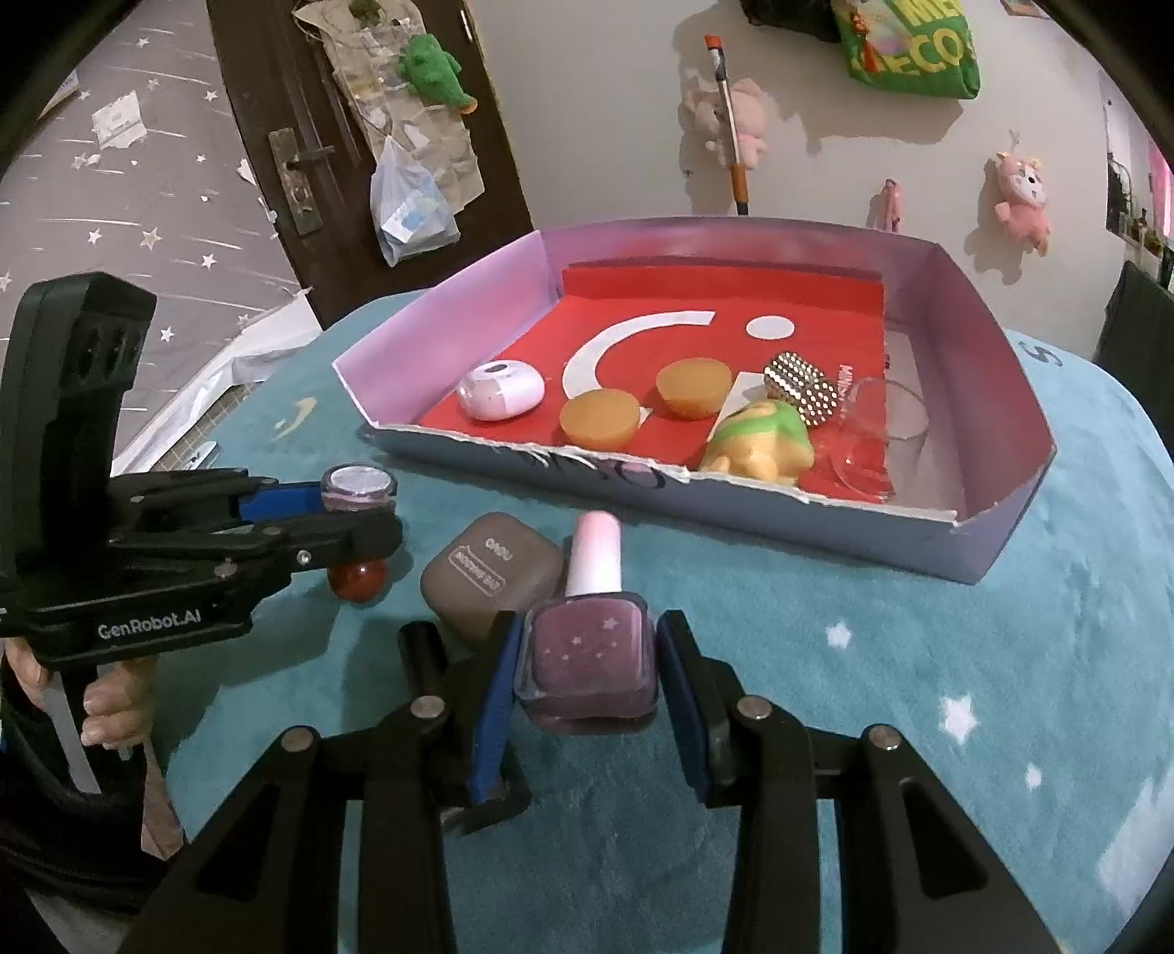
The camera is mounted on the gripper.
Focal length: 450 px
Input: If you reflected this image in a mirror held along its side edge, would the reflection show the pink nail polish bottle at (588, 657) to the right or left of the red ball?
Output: left
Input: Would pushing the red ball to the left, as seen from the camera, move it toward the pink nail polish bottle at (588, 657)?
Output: no
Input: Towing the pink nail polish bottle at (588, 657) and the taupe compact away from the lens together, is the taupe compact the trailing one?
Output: no
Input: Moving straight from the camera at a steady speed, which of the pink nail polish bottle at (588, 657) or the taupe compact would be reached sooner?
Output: the pink nail polish bottle
